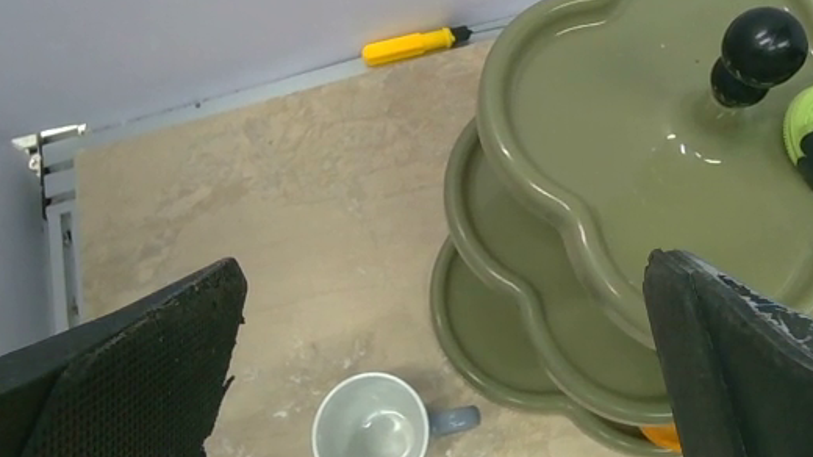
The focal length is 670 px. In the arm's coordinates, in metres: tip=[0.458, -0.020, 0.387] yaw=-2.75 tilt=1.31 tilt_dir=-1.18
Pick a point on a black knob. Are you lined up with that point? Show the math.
Black knob: at (763, 47)
Going straight down, the gripper lands at: (476, 415)
Error right in the picture: about 0.103 m
Error up in the picture: about 0.096 m
Picture right, in the arm's axes = (cos(yaw), sin(yaw)) = (cos(-2.75), sin(-2.75)) = (-0.924, -0.382)
Picture up, in the arm's axes = (-sin(yaw), cos(yaw)) = (0.382, -0.924)
Move = error right * picture right + error up * picture up = 0.103 * (-0.924, -0.382) + 0.096 * (0.382, -0.924) = (-0.058, -0.128) m
New position = tip + move = (0.458, -0.020) + (-0.058, -0.128) = (0.400, -0.148) m
Distance to move = sqrt((-0.058)^2 + (-0.128)^2) = 0.141 m
Lined up (within 0.02 m)? 0.141 >= 0.02, so no
